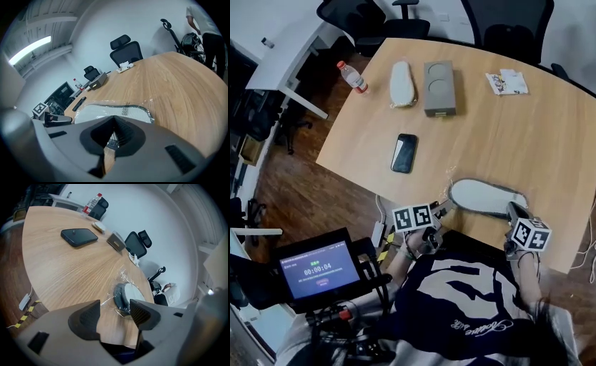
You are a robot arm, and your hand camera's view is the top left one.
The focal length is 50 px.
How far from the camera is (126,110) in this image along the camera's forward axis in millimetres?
145

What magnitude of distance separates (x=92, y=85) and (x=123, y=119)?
43.7 cm

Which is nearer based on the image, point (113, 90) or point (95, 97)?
point (113, 90)

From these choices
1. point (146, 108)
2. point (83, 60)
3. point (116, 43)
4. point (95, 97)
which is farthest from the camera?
point (83, 60)

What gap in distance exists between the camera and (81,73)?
2274 mm

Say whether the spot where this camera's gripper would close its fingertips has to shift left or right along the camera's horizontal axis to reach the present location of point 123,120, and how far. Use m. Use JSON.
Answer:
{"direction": "right", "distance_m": 0.023}

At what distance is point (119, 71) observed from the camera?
476 mm

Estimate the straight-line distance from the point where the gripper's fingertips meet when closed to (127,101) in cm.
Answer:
8.6

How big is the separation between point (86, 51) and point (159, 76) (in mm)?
2169

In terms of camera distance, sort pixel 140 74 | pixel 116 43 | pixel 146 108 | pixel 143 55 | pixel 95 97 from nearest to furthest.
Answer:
pixel 146 108, pixel 140 74, pixel 95 97, pixel 116 43, pixel 143 55

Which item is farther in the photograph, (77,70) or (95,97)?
(77,70)

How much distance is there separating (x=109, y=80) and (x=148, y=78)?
32.9 cm

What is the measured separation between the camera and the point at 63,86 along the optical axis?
193.4cm

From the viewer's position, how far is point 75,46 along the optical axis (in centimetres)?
152.4

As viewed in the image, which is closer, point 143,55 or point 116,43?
point 116,43

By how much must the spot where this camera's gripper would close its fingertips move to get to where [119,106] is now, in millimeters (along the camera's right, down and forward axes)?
(26, 0, 68)

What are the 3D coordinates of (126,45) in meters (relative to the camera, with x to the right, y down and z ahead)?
(0.218, -0.755, 0.731)

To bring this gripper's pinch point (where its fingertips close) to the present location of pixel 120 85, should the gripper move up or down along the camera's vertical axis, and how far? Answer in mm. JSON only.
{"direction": "up", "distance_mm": 76}

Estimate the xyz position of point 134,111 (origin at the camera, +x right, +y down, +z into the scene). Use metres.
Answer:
(0.054, 0.055, 0.130)

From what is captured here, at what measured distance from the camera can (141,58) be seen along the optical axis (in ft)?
2.502

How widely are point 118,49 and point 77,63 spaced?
2121mm

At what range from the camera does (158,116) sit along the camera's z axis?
0.087 meters

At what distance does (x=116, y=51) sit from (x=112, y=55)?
10.0 centimetres

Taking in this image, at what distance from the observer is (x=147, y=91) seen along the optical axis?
15.7cm

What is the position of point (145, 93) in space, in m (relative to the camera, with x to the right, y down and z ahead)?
(0.100, 0.011, 0.156)

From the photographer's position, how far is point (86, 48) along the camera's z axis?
1437mm

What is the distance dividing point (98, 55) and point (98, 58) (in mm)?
69
